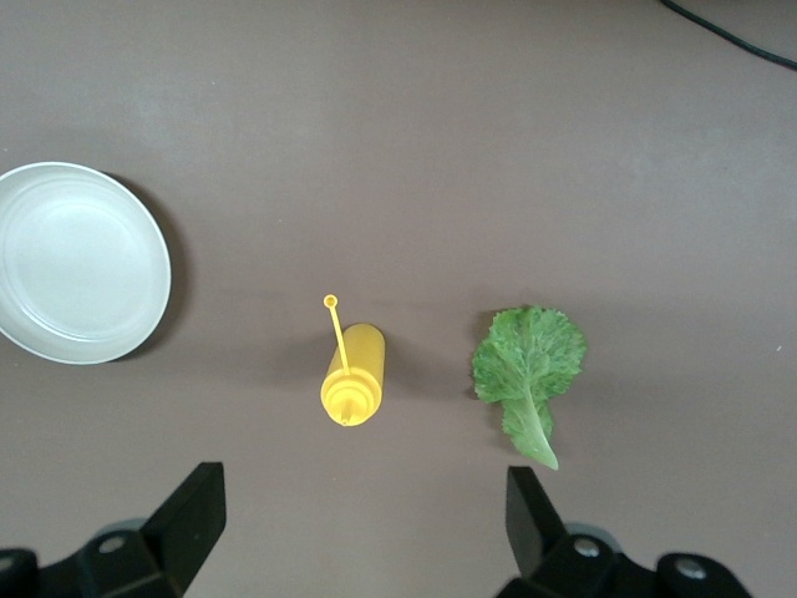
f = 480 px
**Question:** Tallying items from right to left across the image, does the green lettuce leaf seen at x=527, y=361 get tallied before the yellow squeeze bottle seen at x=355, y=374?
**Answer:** yes

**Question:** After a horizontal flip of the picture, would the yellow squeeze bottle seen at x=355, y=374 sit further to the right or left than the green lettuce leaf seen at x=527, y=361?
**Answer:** right

